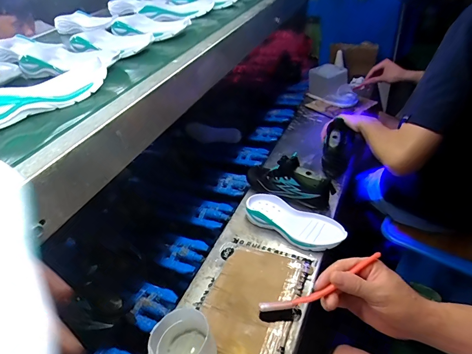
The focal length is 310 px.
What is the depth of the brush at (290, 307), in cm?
38.2
